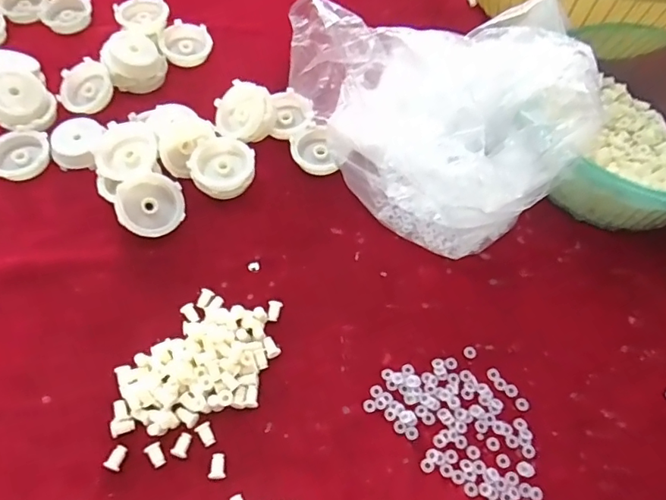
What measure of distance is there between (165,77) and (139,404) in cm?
36.2

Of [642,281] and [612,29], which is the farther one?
[612,29]

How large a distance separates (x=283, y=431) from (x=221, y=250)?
6.67 inches

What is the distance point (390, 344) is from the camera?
0.42 meters

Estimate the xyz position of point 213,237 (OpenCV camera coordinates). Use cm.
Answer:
(-11.0, -1.2, 46.2)

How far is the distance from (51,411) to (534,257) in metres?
0.43

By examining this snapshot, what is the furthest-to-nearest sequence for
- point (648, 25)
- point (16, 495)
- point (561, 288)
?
1. point (648, 25)
2. point (561, 288)
3. point (16, 495)

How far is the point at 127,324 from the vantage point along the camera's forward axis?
419 millimetres

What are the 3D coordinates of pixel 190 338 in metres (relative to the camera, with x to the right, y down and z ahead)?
(-0.115, 0.071, 0.406)

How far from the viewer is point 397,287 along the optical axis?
17.48 inches

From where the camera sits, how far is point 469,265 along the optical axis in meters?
0.45

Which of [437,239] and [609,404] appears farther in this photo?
[437,239]

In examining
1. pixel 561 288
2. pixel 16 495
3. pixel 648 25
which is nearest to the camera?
pixel 16 495

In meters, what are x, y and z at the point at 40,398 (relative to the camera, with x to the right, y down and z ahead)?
(-0.229, 0.116, 0.392)

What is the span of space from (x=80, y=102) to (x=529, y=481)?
55.4cm

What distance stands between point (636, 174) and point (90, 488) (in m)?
0.52

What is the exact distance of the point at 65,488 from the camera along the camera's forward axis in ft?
1.18

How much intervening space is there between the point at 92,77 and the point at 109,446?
37.8 centimetres

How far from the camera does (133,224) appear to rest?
17.56 inches

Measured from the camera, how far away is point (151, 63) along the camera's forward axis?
533mm

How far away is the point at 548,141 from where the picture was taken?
1.159 feet

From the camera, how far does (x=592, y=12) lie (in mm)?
499

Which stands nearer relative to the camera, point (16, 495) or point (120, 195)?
point (16, 495)
